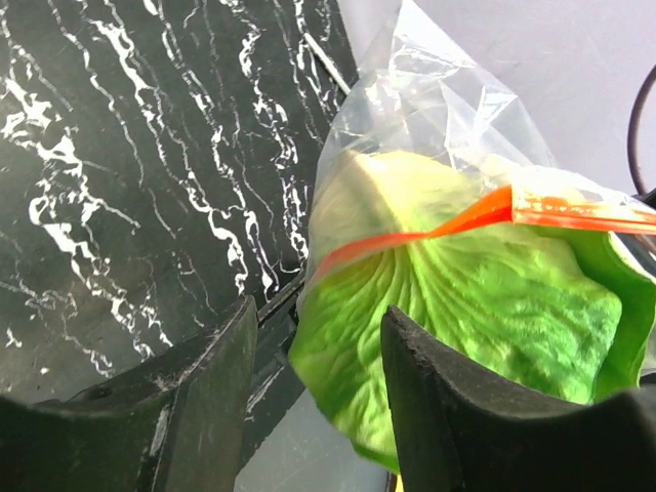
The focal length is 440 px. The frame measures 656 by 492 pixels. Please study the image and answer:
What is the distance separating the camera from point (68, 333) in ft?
1.148

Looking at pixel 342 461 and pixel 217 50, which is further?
pixel 342 461

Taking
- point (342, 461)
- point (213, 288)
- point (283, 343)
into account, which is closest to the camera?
point (213, 288)

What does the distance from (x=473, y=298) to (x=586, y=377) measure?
4.6 cm

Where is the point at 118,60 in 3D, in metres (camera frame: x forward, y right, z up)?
(0.392, -0.187, 0.165)

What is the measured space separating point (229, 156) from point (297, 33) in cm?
22.4

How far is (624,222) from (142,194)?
0.375 meters

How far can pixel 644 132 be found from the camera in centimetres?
58.9

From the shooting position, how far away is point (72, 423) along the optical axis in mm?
44

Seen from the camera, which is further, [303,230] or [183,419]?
[303,230]

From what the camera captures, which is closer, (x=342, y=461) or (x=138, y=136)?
(x=138, y=136)

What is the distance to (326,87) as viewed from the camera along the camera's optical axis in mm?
643

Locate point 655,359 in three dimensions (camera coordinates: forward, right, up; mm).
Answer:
(169, 125, -43)

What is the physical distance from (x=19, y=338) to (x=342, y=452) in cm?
47.4

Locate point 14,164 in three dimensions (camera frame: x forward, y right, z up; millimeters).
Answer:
(324, -233, 61)

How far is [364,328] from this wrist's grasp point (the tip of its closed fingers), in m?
0.030

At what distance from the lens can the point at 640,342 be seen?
15.7 cm

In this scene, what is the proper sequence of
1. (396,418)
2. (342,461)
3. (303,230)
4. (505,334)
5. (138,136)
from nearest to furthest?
(396,418)
(505,334)
(138,136)
(303,230)
(342,461)

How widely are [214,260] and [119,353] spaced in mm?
133

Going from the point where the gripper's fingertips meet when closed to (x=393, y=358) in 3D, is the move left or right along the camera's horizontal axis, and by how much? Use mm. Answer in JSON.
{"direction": "right", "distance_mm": 20}

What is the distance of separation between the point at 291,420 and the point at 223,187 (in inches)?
11.95

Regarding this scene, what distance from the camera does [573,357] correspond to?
156mm

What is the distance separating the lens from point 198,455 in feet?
0.264

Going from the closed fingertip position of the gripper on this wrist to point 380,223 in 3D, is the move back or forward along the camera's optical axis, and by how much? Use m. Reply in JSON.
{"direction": "forward", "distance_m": 0.025}

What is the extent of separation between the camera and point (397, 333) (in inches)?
4.34

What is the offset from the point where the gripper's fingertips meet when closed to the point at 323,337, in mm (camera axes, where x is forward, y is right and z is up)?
(24, 2, -16)

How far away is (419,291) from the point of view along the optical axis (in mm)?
171
